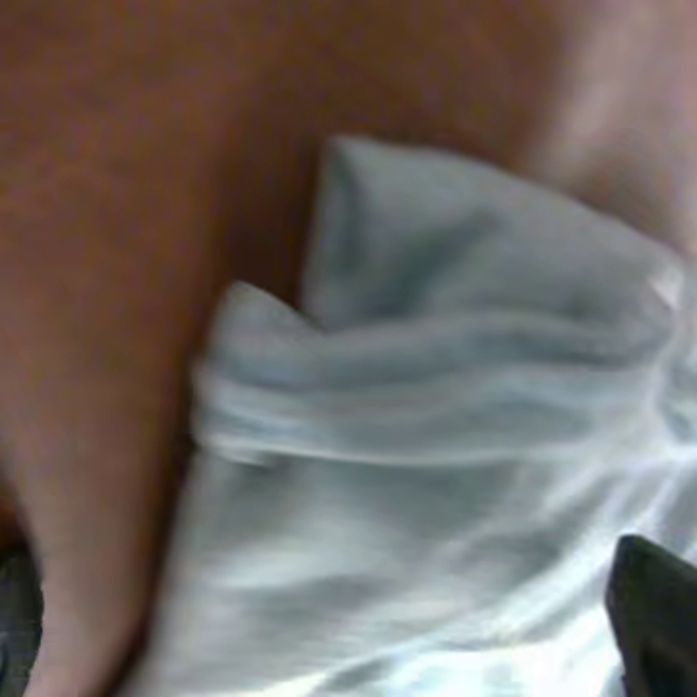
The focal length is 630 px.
- Is the pale blue garment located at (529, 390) left or right of the gripper, and by how much? Reply in plain English.
- 4.0 centimeters to the right, more or less.
- in my own camera frame should I move up or down so I'm pointing straight at the pale blue garment
Reply in plain English.
- Up in the wrist-cam view.
- From the tips of the fingers, how far forward along the approach axis is the pale blue garment? Reply in plain English.
- 3.4 centimeters.
